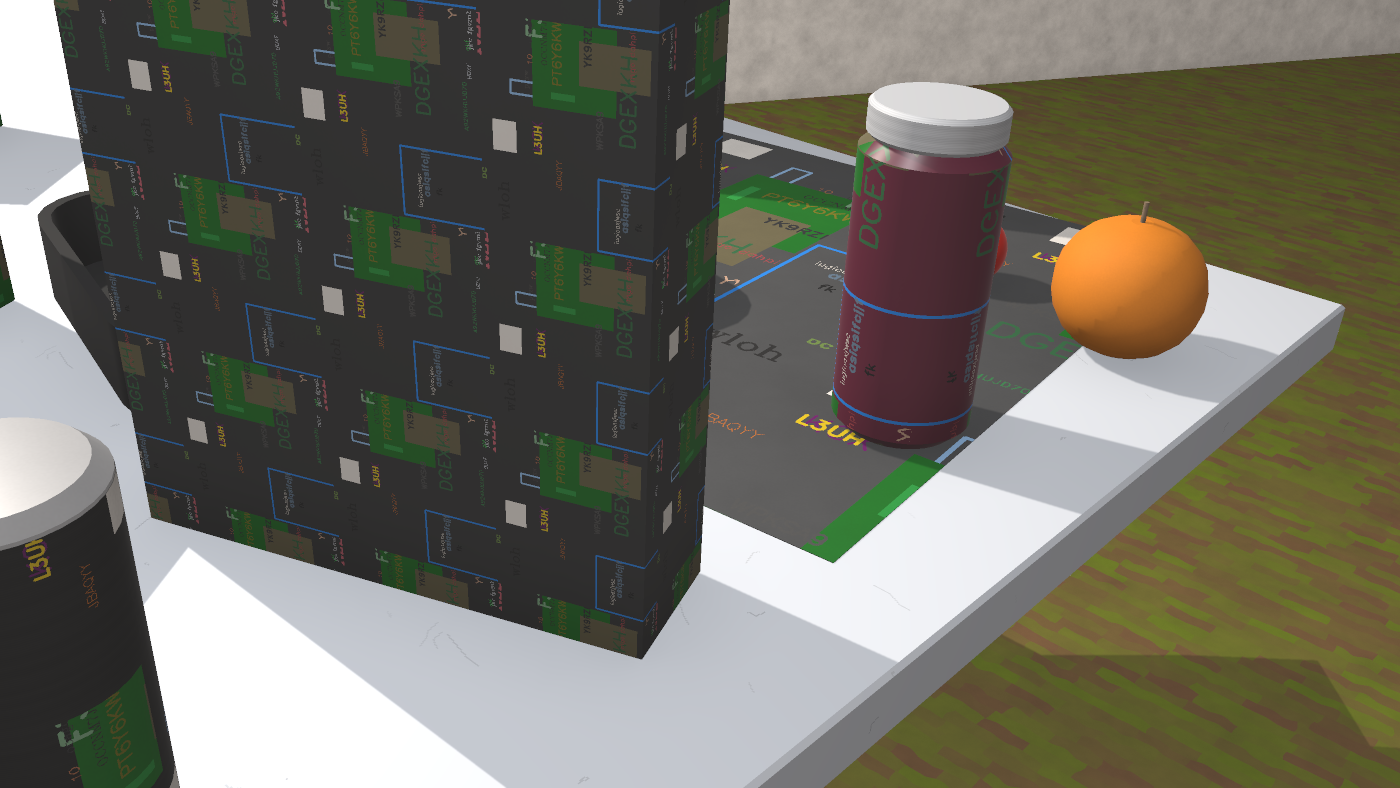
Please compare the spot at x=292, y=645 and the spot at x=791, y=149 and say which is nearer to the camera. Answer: the spot at x=292, y=645
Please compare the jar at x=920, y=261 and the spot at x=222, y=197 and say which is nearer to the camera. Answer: the spot at x=222, y=197
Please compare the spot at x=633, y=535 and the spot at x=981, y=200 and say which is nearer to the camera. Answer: the spot at x=633, y=535
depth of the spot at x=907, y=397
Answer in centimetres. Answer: 55.1 cm
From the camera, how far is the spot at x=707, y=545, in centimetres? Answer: 50.0 cm
